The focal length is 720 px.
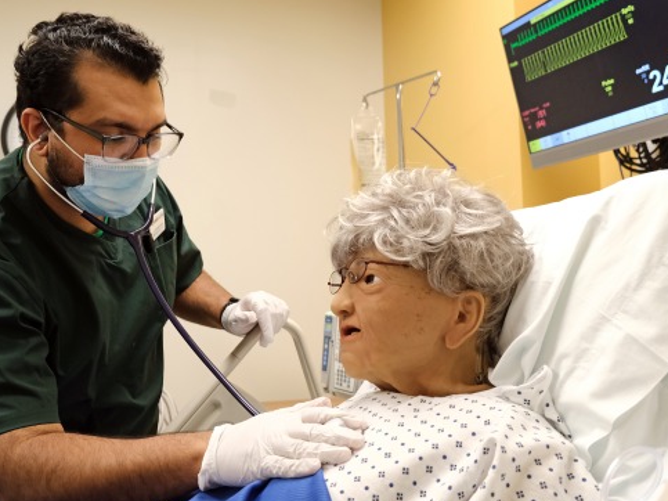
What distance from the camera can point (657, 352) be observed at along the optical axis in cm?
107

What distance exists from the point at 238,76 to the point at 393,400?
244cm

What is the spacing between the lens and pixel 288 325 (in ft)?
6.31

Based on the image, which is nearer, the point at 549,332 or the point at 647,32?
the point at 549,332

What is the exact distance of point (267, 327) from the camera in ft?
5.64

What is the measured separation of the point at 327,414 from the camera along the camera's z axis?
1.07 m

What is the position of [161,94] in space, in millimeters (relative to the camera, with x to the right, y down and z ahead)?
(-368, -331, 1533)

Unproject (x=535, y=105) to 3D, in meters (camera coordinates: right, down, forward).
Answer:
(0.63, -0.45, 2.28)

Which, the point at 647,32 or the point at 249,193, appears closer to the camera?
the point at 647,32

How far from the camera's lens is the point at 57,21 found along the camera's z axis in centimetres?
152

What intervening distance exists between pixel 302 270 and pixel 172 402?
82 cm

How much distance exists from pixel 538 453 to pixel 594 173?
1.82m

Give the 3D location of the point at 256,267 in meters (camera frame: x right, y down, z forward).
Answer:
(-0.35, 0.08, 3.25)

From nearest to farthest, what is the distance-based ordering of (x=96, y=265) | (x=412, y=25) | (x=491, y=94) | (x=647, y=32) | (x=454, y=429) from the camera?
(x=454, y=429) < (x=96, y=265) < (x=647, y=32) < (x=491, y=94) < (x=412, y=25)

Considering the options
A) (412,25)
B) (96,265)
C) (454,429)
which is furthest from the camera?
(412,25)

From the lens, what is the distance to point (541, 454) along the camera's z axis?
0.97 meters

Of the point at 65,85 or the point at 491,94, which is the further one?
the point at 491,94

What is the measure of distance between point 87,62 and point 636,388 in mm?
1135

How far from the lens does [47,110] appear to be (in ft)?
4.62

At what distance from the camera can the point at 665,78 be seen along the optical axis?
71.8 inches

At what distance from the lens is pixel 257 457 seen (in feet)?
3.32

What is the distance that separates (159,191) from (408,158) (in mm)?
1743

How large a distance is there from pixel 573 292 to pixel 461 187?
10.2 inches
